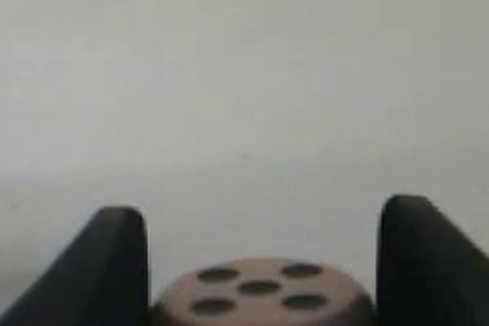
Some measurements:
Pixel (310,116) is 0 mm above the table.
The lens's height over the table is 227 mm.
